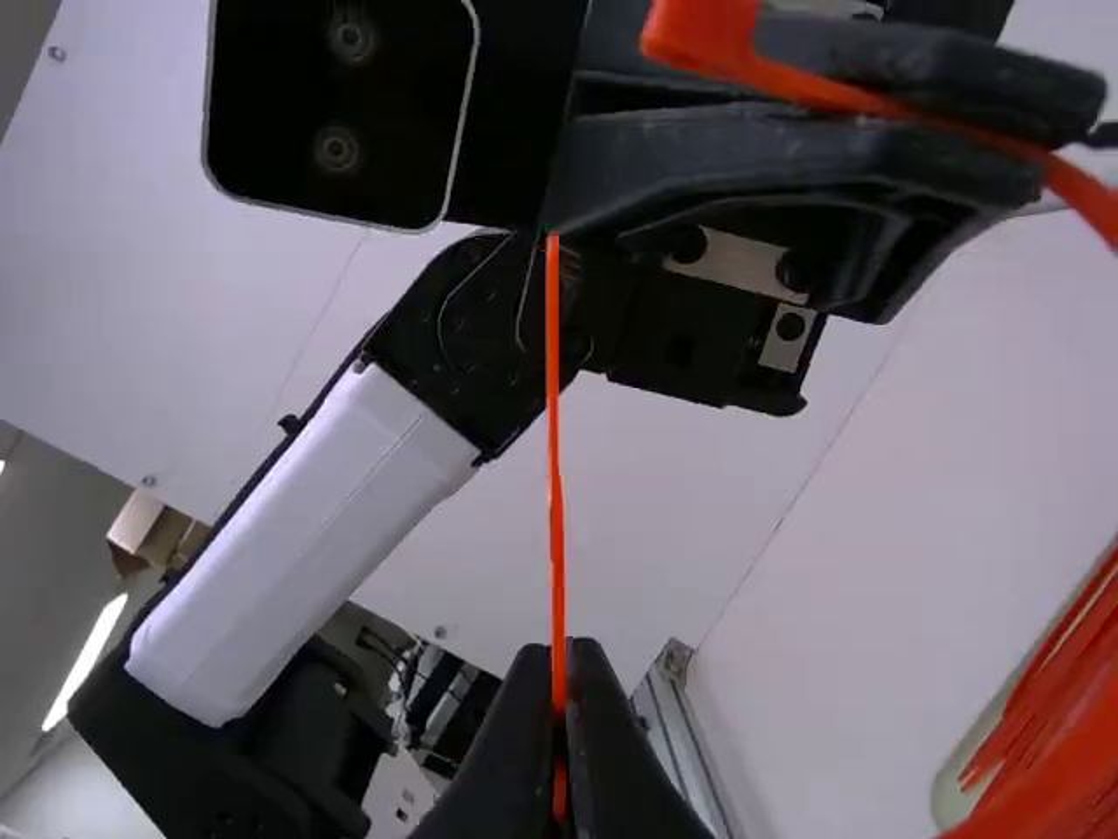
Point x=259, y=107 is 0.467 m above the table.
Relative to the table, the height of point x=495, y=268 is 0.425 m.
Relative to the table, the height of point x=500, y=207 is 0.429 m.
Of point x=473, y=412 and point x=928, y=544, point x=473, y=412 is higher.
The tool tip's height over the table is 0.384 m.
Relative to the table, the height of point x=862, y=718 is 0.000 m.
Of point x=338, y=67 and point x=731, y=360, point x=731, y=360 is lower.
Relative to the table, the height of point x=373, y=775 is 0.360 m.
